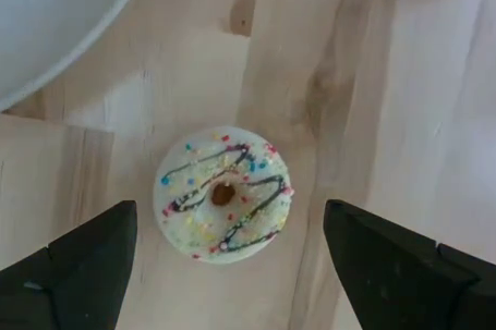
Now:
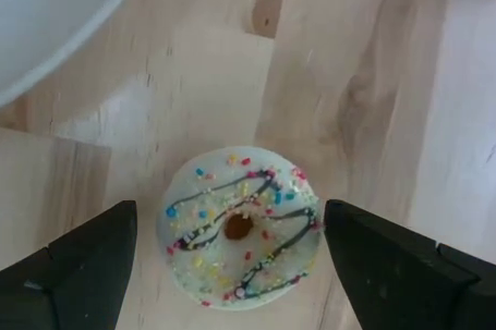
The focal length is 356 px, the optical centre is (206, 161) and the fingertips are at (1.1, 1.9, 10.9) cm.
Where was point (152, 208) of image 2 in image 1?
[149, 180]
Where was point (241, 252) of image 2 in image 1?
[225, 214]
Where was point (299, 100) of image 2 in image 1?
[272, 87]
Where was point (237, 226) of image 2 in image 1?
[221, 194]
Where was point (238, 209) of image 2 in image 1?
[220, 178]
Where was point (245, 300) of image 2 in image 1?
[228, 252]
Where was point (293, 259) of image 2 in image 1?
[267, 218]
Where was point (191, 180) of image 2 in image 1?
[181, 154]
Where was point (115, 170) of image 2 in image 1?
[117, 150]
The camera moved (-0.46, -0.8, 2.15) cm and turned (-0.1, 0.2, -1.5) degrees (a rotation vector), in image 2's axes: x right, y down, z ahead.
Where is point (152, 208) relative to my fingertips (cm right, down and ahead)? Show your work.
In image 1: (149, 180)
Lens distortion: small
Without the rotation = (149, 180) rotated by (0.1, -0.2, 1.5) degrees = (147, 178)
Parallax in y = 178 - 208 = -30 px
Pixels from centre = 178 - 161 = 17 px
Depth = (focal length * move down - pixels from centre * move ahead) / parallax = (356 * (-0.8) - 17 * 2.15) / (-30) = (-284.8 - 36.55) / (-30) = -321.35 / (-30) = 10.7 cm
Right of the camera = (x - centre x) * depth / focal length = (152 - 206) * 10.7 / 356 = -1.6 cm
Down from the camera = (y - centre y) * depth / focal length = (208 - 161) * 10.7 / 356 = 1.4 cm
From the fingertips = (right, down, depth) - fingertips = (-1.6, 1.4, 10.7) - (1.1, 1.9, 10.9) = (-2.7, -0.5, -0.2) cm
Between the fingers? maybe
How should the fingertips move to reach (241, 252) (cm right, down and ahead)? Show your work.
In image 1: (225, 214)
Lens distortion: small
Without the rotation = (225, 214) rotated by (0.1, -0.2, 1.5) degrees = (222, 214)
Parallax in y = 214 - 252 = -38 px
Pixels from centre = 214 - 161 = 53 px
Depth = (focal length * move down - pixels from centre * move ahead) / parallax = (356 * (-0.8) - 53 * 2.15) / (-38) = (-284.8 - 113.95) / (-38) = -398.75 / (-38) = 10.5 cm
Right of the camera = (x - centre x) * depth / focal length = (241 - 206) * 10.5 / 356 = 1.0 cm
Down from the camera = (y - centre y) * depth / focal length = (252 - 161) * 10.5 / 356 = 2.7 cm
From the fingertips = (right, down, depth) - fingertips = (1.0, 2.7, 10.5) - (1.1, 1.9, 10.9) = (-0.1, 0.8, -0.4) cm
Between the fingers? yes
